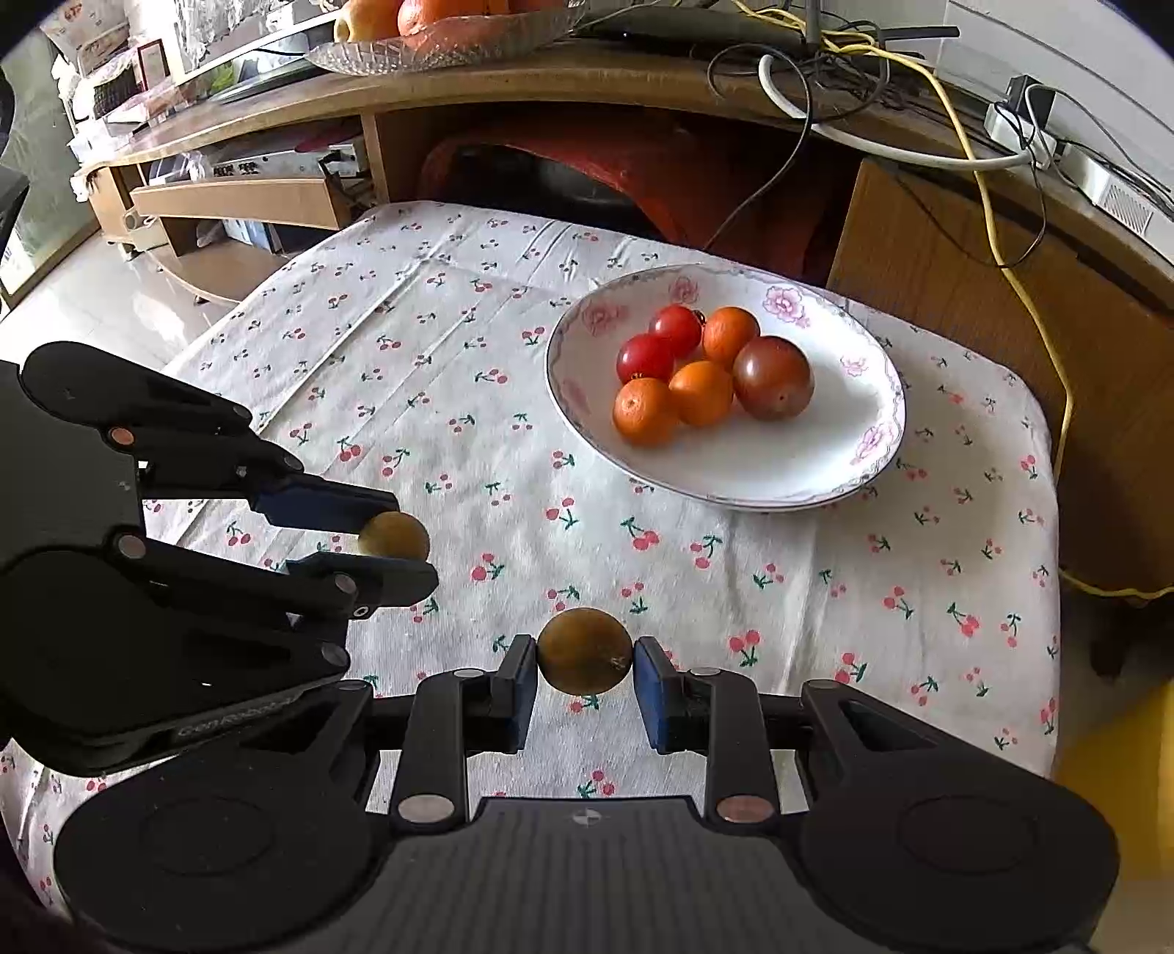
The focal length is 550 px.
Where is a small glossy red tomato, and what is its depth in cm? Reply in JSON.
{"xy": [646, 356], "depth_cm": 26.1}
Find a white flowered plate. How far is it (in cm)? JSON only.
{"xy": [813, 459], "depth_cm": 24.7}
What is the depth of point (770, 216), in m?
0.430
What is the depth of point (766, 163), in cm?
41.3
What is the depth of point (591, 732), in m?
0.192
